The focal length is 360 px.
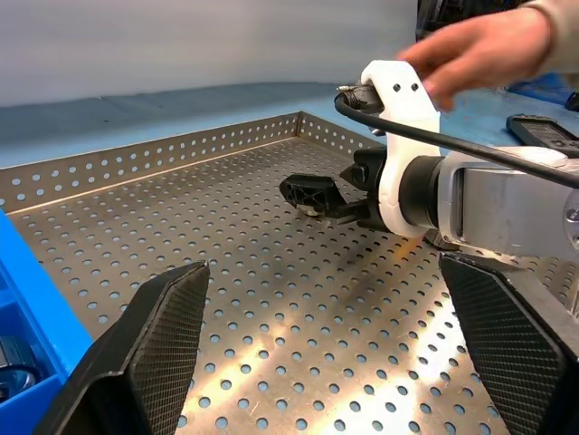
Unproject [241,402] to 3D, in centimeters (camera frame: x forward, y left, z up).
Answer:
(20.0, 2.6, -10.2)

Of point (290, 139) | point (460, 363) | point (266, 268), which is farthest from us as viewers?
point (290, 139)

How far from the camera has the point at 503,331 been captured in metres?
0.074

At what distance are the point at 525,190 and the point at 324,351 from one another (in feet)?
0.493

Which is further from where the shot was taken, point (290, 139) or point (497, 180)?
point (290, 139)

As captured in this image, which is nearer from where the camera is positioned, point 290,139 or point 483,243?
point 483,243

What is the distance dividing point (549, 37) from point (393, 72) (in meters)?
0.233

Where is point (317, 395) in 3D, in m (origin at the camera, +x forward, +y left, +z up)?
(0.208, -0.017, -0.101)

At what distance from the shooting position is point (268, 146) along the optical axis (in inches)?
19.42

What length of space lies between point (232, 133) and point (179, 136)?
2.93 inches

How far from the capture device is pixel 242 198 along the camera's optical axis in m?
0.374

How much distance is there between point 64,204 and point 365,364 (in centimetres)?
29.2

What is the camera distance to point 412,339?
0.250m

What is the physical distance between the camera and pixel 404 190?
0.231 metres

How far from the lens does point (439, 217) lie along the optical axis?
213 millimetres

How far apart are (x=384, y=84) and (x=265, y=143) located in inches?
11.38

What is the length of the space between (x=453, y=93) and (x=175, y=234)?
0.315 m

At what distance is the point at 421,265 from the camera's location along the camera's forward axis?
0.318 metres

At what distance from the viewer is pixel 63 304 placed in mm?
166

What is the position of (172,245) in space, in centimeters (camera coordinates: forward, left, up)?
(29.6, 9.6, -1.8)

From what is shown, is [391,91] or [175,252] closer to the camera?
[391,91]

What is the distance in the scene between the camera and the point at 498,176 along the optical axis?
0.180 meters

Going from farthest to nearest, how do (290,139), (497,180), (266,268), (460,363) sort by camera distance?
1. (290,139)
2. (266,268)
3. (460,363)
4. (497,180)
